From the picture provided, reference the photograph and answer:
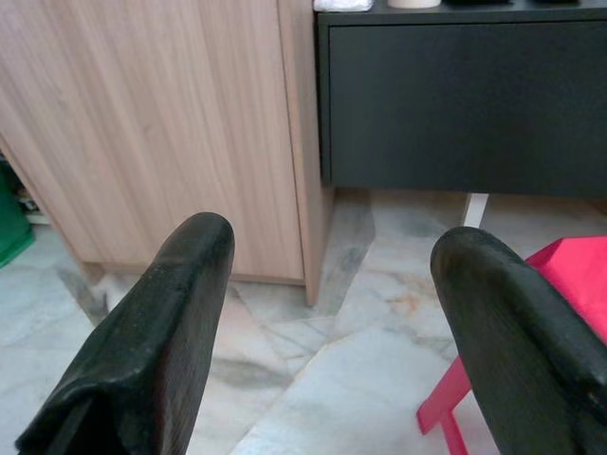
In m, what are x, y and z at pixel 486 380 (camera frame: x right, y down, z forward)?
(0.037, 0.032, 0.080)

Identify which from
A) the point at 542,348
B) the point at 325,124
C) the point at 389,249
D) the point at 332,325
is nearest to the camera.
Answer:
the point at 542,348

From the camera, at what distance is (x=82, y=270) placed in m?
0.919

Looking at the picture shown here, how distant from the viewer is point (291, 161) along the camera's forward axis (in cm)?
63.2

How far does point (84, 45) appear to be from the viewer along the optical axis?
0.551m

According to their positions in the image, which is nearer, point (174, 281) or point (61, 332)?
point (174, 281)

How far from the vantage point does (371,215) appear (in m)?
1.135

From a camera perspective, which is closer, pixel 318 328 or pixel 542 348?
pixel 542 348

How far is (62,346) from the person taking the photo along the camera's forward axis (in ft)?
2.717

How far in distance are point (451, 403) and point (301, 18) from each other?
59.8cm

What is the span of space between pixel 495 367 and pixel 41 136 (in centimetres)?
80.8

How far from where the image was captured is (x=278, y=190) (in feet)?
2.212

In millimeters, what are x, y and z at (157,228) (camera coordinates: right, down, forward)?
(-306, 5, 790)

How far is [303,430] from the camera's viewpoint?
0.675 metres

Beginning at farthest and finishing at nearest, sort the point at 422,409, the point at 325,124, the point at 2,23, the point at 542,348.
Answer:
the point at 325,124 > the point at 422,409 > the point at 2,23 > the point at 542,348

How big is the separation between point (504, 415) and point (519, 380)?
1.2 cm

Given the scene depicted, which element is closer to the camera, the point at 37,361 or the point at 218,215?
the point at 218,215

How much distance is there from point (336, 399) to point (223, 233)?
69.8 cm

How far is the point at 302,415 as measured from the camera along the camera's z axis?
695 mm

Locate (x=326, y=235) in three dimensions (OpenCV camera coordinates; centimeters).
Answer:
(5.2, 2.3, 100.5)

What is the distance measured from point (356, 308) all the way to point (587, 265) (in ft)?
1.871

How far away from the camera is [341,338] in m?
0.816

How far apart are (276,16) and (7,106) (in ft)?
1.627
